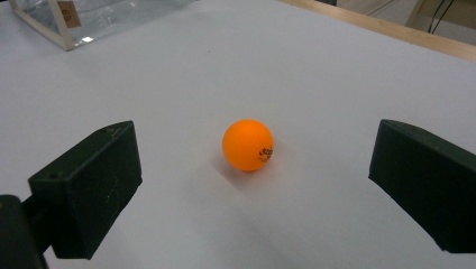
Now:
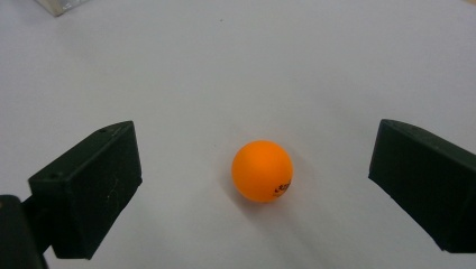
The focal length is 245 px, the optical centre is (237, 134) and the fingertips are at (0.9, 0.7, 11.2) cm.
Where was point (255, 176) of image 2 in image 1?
[241, 143]
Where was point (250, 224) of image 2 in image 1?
[240, 193]
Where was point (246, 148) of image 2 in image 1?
[233, 125]
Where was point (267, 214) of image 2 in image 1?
[254, 185]
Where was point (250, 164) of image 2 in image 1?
[237, 135]
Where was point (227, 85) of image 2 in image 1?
[215, 94]
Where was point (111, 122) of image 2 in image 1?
[111, 123]
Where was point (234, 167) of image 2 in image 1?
[223, 141]
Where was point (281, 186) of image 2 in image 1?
[264, 150]
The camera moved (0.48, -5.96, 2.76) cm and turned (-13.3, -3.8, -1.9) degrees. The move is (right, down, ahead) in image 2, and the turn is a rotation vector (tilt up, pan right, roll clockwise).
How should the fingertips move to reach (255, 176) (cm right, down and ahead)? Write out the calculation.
Match in image 1: (241, 143)
Lens distortion: small
Corrected for the turn = (241, 143) rotated by (13.3, 3.8, 1.9) degrees = (258, 86)
Shift in y = 86 - 176 = -90 px
Pixels from centre = 86 - 134 = -48 px
Depth = (focal length * move down - pixels from centre * move ahead) / shift = (245 * (-5.96) - (-48) * 2.76) / (-90) = (-1460.2 - (-132.48)) / (-90) = -1327.72 / (-90) = 14.8 cm
Right of the camera = (x - centre x) * depth / focal length = (255 - 237) * 14.8 / 245 = 1.1 cm
Down from the camera = (y - centre y) * depth / focal length = (176 - 134) * 14.8 / 245 = 2.5 cm
Offset = (right, down, depth) - fingertips = (1.1, 2.5, 14.8) - (0.9, 0.7, 11.2) = (0.2, 1.8, 3.6) cm
Between the fingers? no
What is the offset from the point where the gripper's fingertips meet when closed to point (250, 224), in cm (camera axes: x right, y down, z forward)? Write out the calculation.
Match in image 1: (240, 193)
Lens distortion: small
Corrected for the turn = (240, 193) rotated by (13.3, 3.8, 1.9) degrees = (255, 135)
Shift in y = 135 - 224 = -89 px
Pixels from centre = 135 - 134 = 1 px
Depth = (focal length * move down - pixels from centre * move ahead) / shift = (245 * (-5.96) - 1 * 2.76) / (-89) = (-1460.2 - 2.76) / (-89) = -1462.96 / (-89) = 16.4 cm
Right of the camera = (x - centre x) * depth / focal length = (250 - 237) * 16.4 / 245 = 0.9 cm
Down from the camera = (y - centre y) * depth / focal length = (224 - 134) * 16.4 / 245 = 6.0 cm
Offset = (right, down, depth) - fingertips = (0.9, 6.0, 16.4) - (0.9, 0.7, 11.2) = (0.0, 5.3, 5.2) cm
Between the fingers? no
